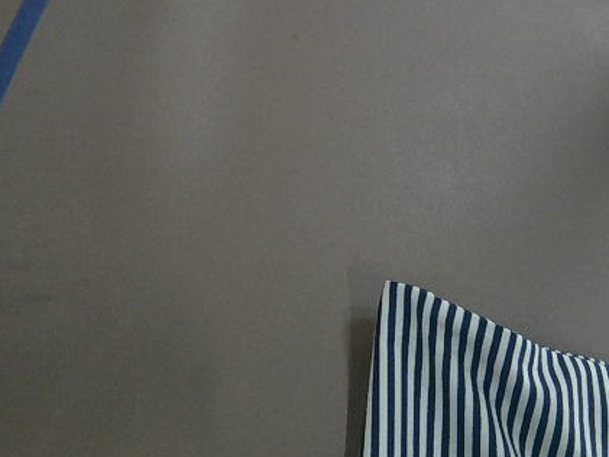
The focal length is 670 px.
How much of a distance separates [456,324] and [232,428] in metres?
0.105

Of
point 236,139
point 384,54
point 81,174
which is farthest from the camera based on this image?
point 384,54

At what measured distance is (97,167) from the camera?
0.288m

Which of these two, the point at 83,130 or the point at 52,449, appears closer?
the point at 52,449

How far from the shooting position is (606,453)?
28.9 centimetres

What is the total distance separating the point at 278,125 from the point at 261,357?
0.114 m

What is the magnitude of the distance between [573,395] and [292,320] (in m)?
0.130

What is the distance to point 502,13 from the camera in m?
0.401

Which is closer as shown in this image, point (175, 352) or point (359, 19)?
point (175, 352)

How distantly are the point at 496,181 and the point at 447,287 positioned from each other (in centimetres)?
7.0

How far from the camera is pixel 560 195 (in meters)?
0.350

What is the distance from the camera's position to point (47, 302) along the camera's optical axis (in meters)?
0.259

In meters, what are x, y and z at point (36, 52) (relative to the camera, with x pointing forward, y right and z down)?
(0.305, -0.119, -0.078)

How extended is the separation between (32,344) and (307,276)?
11.1 cm

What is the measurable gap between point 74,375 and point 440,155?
0.200 metres

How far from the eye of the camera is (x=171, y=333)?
0.266 m

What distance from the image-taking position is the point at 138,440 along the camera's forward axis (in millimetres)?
246

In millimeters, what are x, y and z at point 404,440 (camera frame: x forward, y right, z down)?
(270, 40, 86)

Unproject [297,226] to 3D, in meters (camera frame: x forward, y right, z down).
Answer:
(0.302, -0.003, -0.001)

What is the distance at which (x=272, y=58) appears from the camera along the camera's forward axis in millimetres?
340

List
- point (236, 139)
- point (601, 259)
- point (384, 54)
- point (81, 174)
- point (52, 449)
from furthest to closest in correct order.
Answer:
point (384, 54), point (601, 259), point (236, 139), point (81, 174), point (52, 449)

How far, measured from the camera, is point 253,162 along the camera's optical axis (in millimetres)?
310

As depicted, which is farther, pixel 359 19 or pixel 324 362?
pixel 359 19
